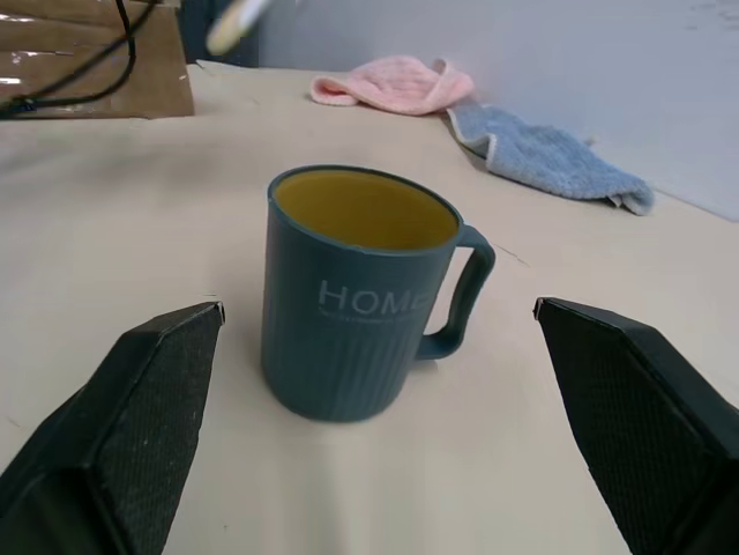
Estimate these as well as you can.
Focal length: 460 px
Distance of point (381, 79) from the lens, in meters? ~0.735 m
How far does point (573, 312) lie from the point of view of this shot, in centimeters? ~8.8 cm
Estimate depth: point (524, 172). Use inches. ~21.2 in
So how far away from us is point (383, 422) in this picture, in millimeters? ~210 mm
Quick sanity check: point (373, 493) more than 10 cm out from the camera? yes
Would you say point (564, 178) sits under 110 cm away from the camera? yes
